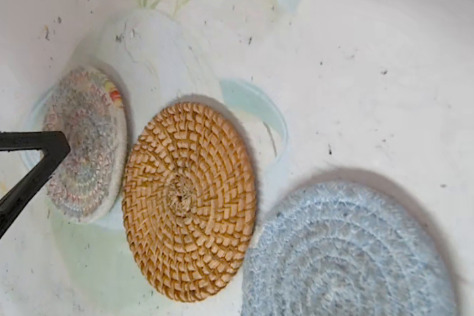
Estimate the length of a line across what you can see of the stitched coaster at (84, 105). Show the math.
Real span ≈ 10.3 cm
Edge pixels: (82, 67), (89, 221)
Span in the image = √((89 - 82)² + (221 - 67)²) = 154 px
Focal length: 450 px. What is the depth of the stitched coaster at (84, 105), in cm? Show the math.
Depth = focal length · real span / span in the image = 450 · 10.3 / 154 = 30.1 cm
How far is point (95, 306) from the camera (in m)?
0.324
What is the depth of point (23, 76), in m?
0.393
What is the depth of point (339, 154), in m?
0.211
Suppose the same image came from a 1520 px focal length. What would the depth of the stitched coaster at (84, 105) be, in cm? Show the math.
Depth = focal length · real span / span in the image = 1520 · 10.3 / 154 = 101.7 cm
